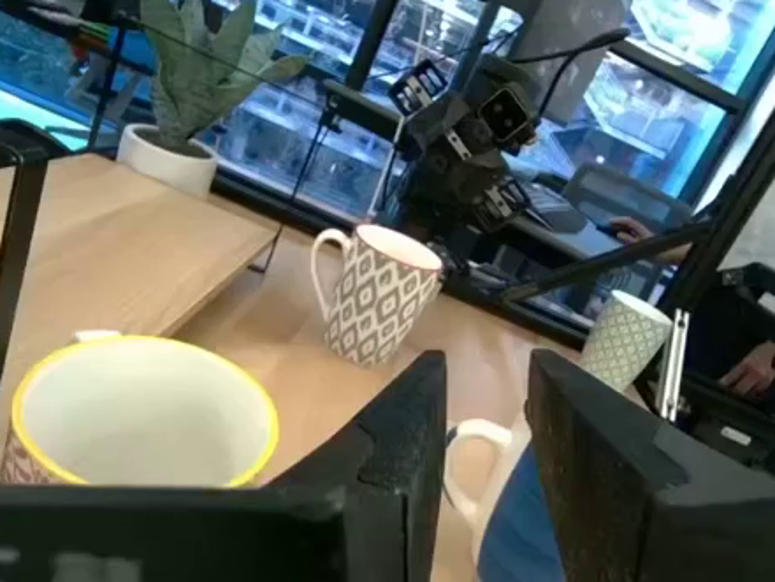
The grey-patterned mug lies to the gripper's left.
